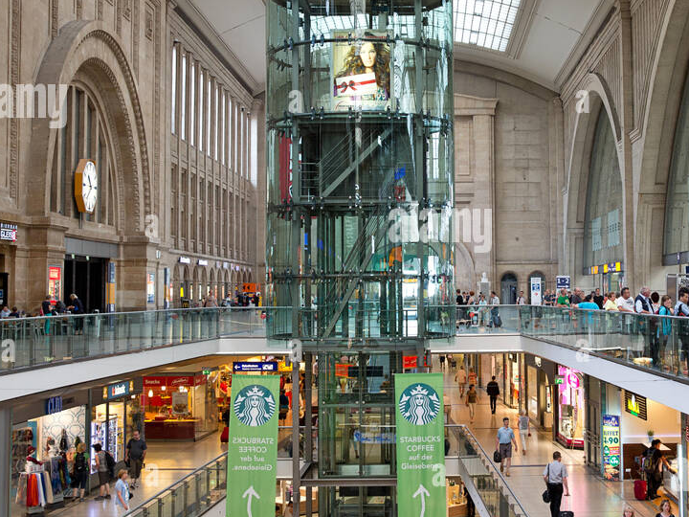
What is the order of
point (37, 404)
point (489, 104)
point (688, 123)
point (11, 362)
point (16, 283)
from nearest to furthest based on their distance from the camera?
point (11, 362), point (37, 404), point (16, 283), point (688, 123), point (489, 104)

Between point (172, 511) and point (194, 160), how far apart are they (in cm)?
2775

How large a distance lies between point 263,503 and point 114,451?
9951 mm

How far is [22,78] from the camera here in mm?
25193

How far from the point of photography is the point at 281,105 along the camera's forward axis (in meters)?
21.7

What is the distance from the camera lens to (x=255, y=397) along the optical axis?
51.9 ft

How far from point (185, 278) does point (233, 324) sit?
15.7 metres

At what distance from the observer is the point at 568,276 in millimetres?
50282

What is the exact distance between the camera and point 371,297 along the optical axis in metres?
21.5

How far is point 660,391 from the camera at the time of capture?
14.0m

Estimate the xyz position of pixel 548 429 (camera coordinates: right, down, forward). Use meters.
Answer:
(7.27, 6.10, 29.65)

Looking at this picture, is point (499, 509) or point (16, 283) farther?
point (16, 283)

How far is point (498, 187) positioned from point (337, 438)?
3626cm

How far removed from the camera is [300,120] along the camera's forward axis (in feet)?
69.4

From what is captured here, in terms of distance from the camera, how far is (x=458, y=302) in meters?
36.2

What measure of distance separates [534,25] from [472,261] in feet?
50.5

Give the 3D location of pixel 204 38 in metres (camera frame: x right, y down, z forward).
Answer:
(-7.12, -11.31, 45.18)

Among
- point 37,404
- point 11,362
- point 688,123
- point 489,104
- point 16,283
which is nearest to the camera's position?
point 11,362

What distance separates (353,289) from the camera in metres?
21.5

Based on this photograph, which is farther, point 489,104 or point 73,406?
point 489,104

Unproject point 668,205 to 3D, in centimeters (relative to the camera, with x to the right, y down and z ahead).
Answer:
(1328, -219, 3376)

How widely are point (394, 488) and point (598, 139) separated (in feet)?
104

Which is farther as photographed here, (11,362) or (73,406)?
(73,406)
